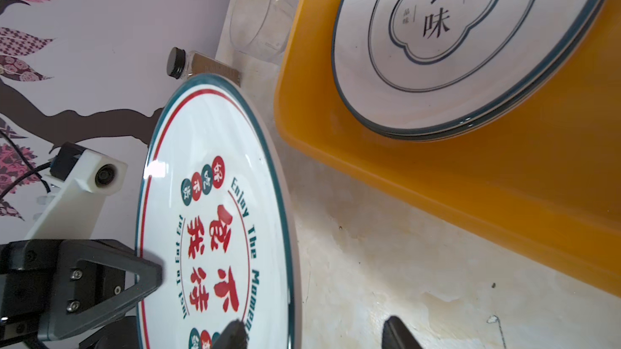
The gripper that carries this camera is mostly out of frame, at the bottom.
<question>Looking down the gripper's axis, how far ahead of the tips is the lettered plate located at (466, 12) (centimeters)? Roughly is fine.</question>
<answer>17 cm along the approach axis.</answer>
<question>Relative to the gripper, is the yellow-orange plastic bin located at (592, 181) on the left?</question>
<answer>No.</answer>
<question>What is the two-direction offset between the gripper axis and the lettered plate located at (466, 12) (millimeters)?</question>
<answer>You'd move 112 mm right and 91 mm up.</answer>
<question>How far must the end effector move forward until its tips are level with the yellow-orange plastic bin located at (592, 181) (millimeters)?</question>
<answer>That'd be 81 mm.</answer>
